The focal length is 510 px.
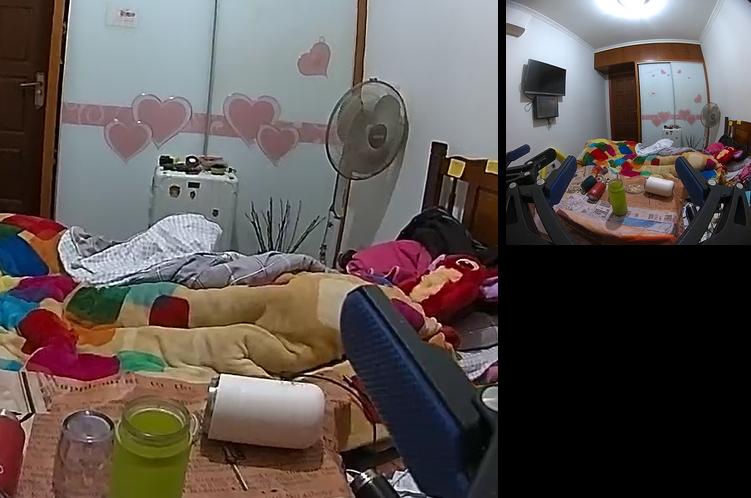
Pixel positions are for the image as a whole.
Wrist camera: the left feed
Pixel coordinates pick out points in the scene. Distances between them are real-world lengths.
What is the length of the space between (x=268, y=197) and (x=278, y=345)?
1624 millimetres

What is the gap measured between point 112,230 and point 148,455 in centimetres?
212.5

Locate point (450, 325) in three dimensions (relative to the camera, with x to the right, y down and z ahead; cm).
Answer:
(52.7, 21.4, 124.4)

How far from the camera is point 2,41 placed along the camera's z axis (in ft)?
8.13

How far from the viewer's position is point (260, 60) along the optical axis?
2341 millimetres

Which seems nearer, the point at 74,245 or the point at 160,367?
the point at 160,367

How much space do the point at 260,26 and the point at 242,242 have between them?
1047 mm

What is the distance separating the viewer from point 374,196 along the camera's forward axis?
2.44 m

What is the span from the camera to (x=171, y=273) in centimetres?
113.6

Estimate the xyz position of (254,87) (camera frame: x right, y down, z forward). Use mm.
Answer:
(39, -766, 2373)

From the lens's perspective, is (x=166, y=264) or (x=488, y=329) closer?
(x=166, y=264)

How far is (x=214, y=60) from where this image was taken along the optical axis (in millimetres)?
2284

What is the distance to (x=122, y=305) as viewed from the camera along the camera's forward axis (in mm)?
1046

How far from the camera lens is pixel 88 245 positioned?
1281mm

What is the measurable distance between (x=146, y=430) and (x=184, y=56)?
215.1 cm

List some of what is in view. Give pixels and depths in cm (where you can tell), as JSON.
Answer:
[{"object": "green bottle", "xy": [147, 478], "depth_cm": 36.7}, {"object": "clear glass jar", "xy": [84, 457]}, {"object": "white cup", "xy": [267, 409], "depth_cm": 57.2}]

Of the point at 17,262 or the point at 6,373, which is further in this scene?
the point at 17,262

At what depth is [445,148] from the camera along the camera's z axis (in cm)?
181.4
